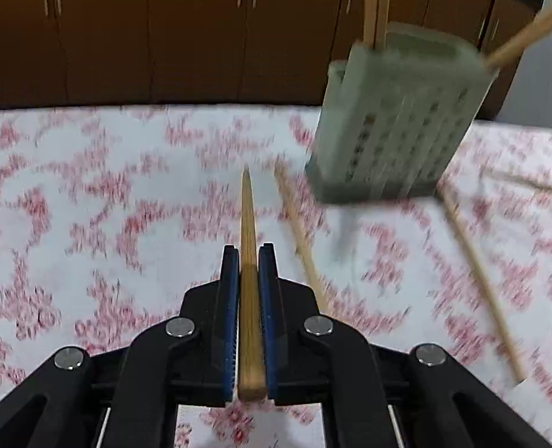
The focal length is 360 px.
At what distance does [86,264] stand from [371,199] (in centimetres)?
24.4

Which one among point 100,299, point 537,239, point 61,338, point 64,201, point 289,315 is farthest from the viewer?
point 537,239

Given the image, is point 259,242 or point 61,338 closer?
point 61,338

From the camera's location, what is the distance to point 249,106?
1.526 m

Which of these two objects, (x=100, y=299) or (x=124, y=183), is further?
(x=124, y=183)

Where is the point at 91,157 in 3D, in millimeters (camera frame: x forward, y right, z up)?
(303, -173, 59)

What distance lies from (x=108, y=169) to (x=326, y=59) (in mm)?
1340

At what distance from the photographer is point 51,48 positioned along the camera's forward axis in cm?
111.2

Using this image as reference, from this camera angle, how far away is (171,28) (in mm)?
1184

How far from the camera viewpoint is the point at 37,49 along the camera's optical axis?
1098 millimetres

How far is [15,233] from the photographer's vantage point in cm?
23.5

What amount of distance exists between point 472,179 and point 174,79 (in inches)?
50.94

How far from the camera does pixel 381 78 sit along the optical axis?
21.9 centimetres

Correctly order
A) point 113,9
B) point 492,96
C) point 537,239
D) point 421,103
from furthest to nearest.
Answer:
point 492,96
point 113,9
point 537,239
point 421,103

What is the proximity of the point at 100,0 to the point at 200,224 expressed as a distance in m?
1.248

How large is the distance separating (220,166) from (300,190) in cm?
7.6

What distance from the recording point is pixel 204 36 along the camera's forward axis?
4.058ft

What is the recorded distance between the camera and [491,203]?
1.147 ft

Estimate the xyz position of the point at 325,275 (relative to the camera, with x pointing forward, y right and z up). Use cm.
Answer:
(26.2, 3.6, -3.8)

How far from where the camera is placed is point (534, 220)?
34.1cm

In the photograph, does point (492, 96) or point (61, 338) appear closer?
point (61, 338)

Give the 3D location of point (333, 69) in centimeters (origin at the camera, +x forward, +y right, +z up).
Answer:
(26.1, 4.7, 11.9)

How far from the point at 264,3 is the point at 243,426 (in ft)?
4.491
